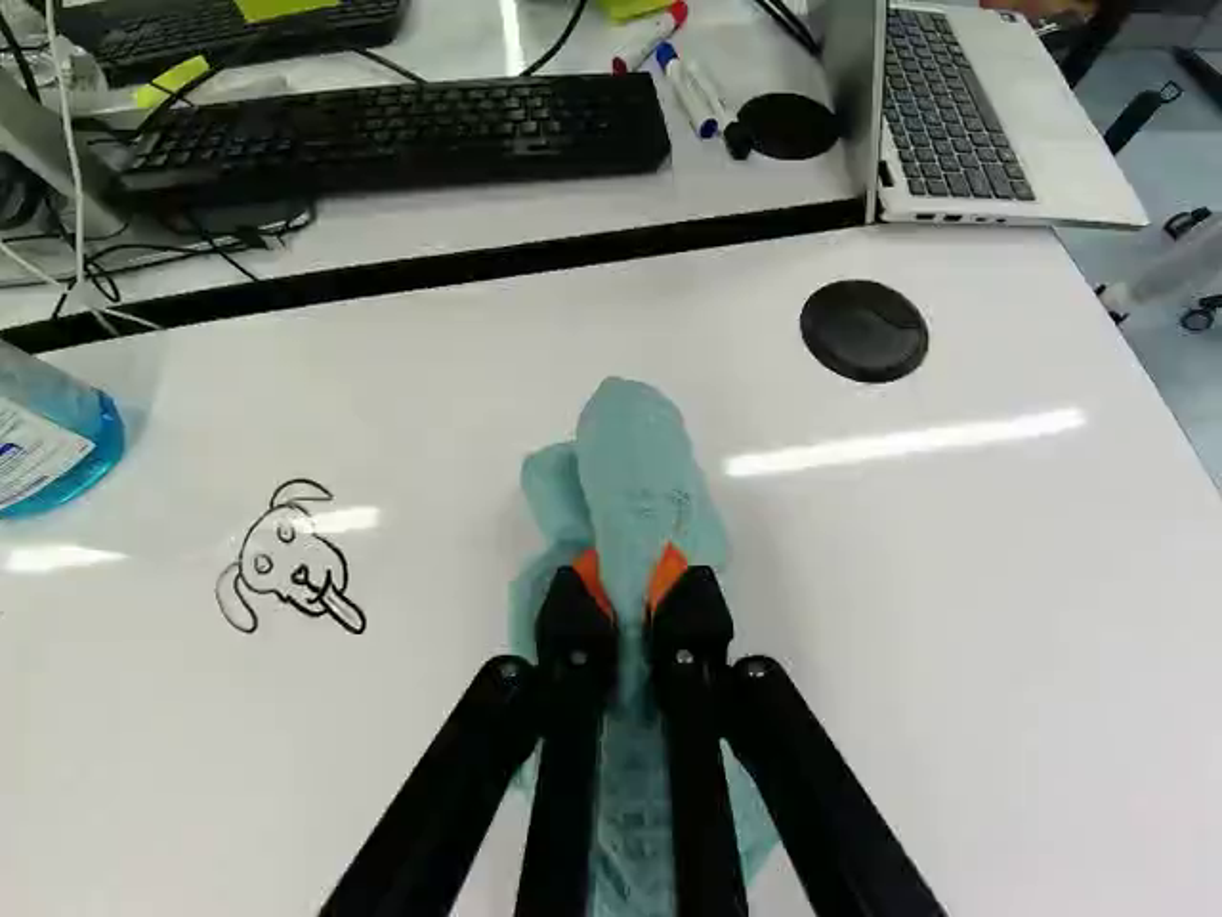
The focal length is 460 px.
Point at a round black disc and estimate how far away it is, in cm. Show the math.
Pixel: (867, 331)
Edges: (800, 331), (928, 331)
Apparent span = 928 − 800 = 128 px
Physical span ≈ 9.3 cm
Distance = focal length × physical span ÷ apparent span = 460 × 9.3 ÷ 128 = 33.4 cm
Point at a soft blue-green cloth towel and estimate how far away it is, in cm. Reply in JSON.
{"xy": [642, 459], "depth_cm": 16.4}
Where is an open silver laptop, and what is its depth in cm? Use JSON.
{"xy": [1096, 193], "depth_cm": 35.6}
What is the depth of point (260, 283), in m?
0.343
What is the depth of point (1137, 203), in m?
0.354
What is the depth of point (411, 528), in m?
0.280
